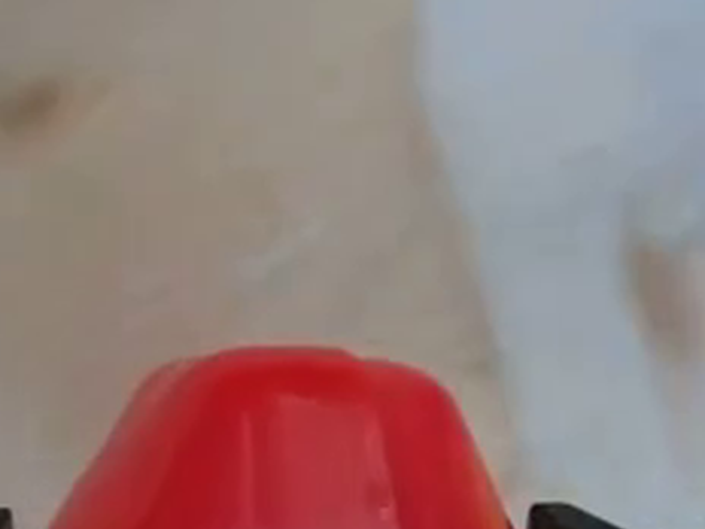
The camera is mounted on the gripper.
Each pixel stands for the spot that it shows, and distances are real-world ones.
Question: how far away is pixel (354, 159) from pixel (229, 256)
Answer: 1.0 inches

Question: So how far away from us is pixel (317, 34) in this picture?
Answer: 6.3 inches

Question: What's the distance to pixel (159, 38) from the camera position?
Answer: 6.0 inches

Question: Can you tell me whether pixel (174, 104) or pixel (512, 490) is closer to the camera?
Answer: pixel (174, 104)

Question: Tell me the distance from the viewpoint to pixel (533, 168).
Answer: 7.0 inches

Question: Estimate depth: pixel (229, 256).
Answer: 6.4 inches

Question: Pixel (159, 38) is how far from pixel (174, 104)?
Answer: 0.4 inches

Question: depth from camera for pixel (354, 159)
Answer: 6.6 inches

